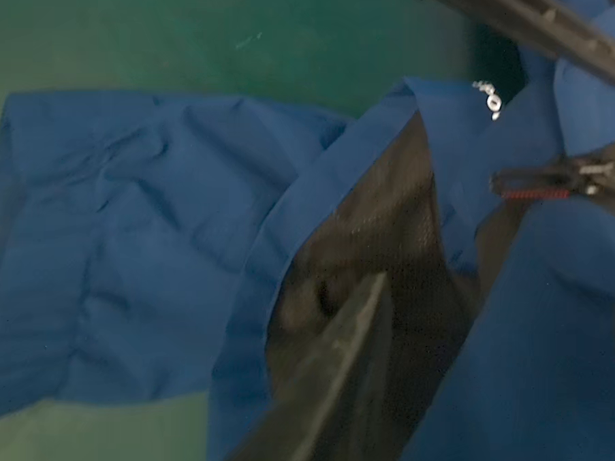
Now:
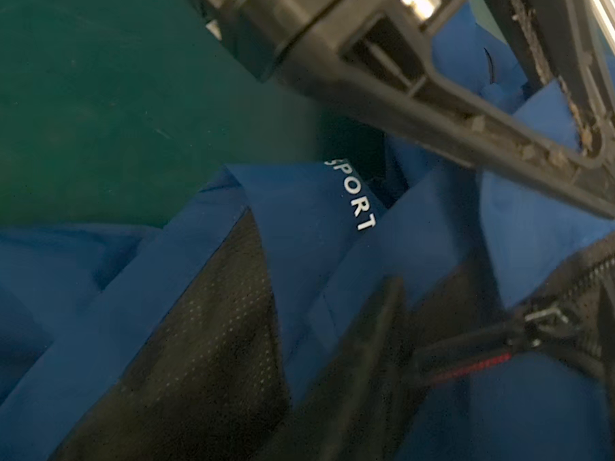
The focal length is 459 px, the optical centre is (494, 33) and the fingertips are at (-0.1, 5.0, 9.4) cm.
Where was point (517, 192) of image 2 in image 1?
[584, 78]
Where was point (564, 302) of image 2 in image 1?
out of view
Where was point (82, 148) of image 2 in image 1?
[311, 59]
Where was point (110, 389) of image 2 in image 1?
[330, 215]
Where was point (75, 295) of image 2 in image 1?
[310, 150]
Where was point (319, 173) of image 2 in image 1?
[469, 92]
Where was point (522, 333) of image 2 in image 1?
[579, 180]
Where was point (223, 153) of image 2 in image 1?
[400, 73]
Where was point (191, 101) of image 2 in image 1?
[380, 31]
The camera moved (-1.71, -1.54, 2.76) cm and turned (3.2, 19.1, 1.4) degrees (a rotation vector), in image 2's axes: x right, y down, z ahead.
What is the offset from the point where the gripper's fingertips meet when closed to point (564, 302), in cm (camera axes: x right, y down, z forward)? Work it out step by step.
Same point in image 1: out of view, so can't triangulate
Depth ≈ 10.6 cm
Right of the camera ≈ 1.6 cm
Down from the camera ≈ 5.8 cm
Offset = (right, down, depth) − fingertips = (1.6, 5.8, 10.6) − (-0.1, 5.0, 9.4) = (1.7, 0.8, 1.2) cm
Between the fingers? maybe
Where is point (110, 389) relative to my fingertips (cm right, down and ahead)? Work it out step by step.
Same point in image 1: (330, 215)
Lens distortion: small
Without the rotation = (330, 215) rotated by (-3.2, -19.1, -1.4) degrees = (124, 295)
Parallax in y = 295 − 389 = -94 px
Pixels from centre = 295 − 33 = 262 px
Depth = (focal length × move down − pixels from centre × move ahead) ÷ parallax = (459 × (-1.54) − 262 × 2.76) ÷ (-94) = (-706.86 − 723.12) ÷ (-94) = -1429.98 ÷ (-94) = 15.2 cm
Right of the camera ≈ -12.7 cm
Down from the camera ≈ 11.1 cm
Offset = (right, down, depth) − fingertips = (-12.7, 11.1, 15.2) − (-0.1, 5.0, 9.4) = (-12.6, 6.1, 5.8) cm
Between the fingers? no
